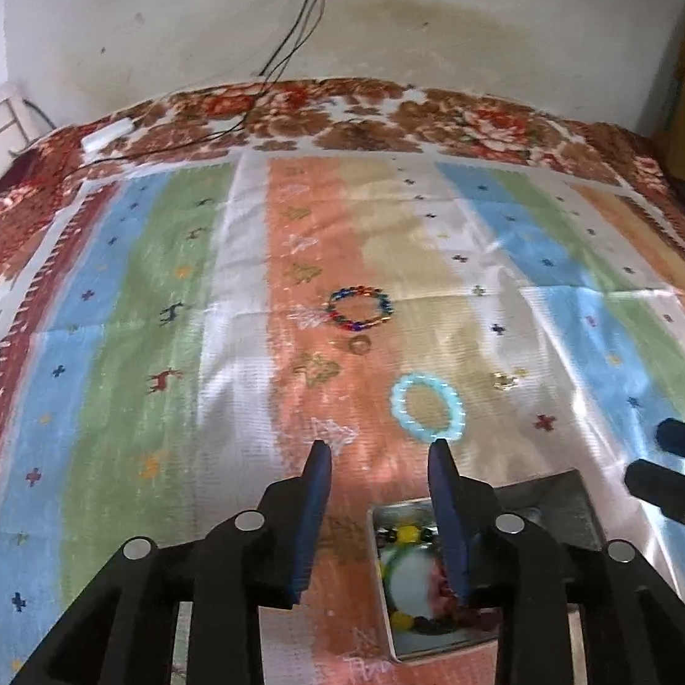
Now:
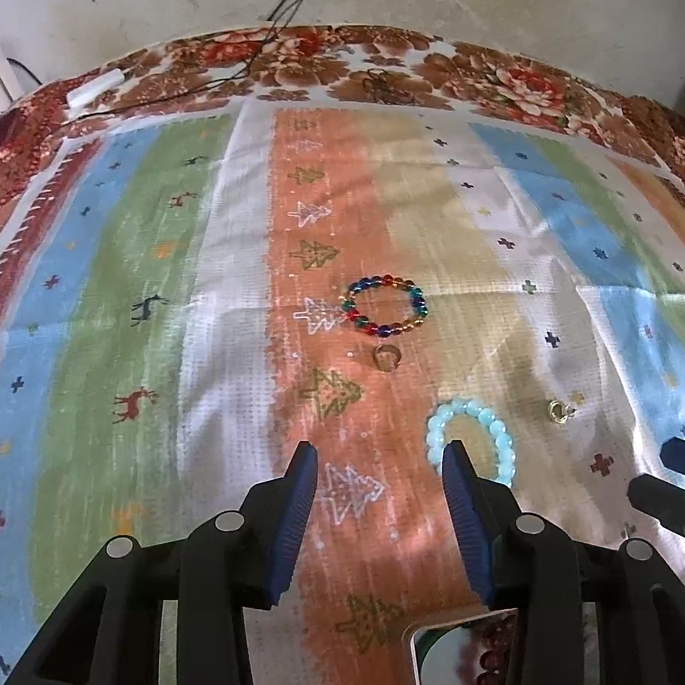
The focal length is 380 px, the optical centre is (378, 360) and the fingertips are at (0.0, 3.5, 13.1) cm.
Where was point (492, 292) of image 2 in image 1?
[446, 295]
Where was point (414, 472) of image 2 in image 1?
[381, 424]
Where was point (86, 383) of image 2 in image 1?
[122, 367]
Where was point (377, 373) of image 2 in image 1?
[353, 356]
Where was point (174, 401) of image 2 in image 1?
[195, 376]
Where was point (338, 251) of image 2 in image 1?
[322, 270]
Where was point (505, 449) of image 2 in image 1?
[455, 408]
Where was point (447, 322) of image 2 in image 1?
[409, 319]
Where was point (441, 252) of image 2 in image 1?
[405, 268]
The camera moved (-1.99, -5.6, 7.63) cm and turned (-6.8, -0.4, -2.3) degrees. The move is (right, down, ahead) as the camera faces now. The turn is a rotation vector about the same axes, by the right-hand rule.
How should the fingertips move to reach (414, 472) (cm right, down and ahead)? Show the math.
In image 1: (381, 424)
Lens distortion: small
Without the rotation = (381, 424) rotated by (6.8, 0.4, 2.3) degrees = (382, 378)
Disparity in y = 378 − 472 = -94 px
Pixels from centre = 378 − 360 = 18 px
Depth = (focal length × move down − pixels from centre × move ahead) / disparity = (380 × (-5.6) − 18 × 7.63) / (-94) = (-2128 − 137.34) / (-94) = -2265.34 / (-94) = 24.1 cm
Right of the camera ≈ 2.3 cm
Down from the camera ≈ 7.4 cm
From the fingertips = (right, down, depth) − fingertips = (2.3, 7.4, 24.1) − (0.0, 3.5, 13.1) = (2.3, 3.9, 11.0) cm
Between the fingers? no
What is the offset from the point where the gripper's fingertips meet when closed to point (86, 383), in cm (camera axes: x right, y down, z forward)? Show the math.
In image 1: (122, 367)
Lens distortion: too large to triangulate
Depth ≈ 22.3 cm
Right of the camera ≈ -22.0 cm
Down from the camera ≈ 1.7 cm
From the fingertips = (right, down, depth) − fingertips = (-22.0, 1.7, 22.3) − (0.0, 3.5, 13.1) = (-22.0, -1.8, 9.2) cm
Between the fingers? no
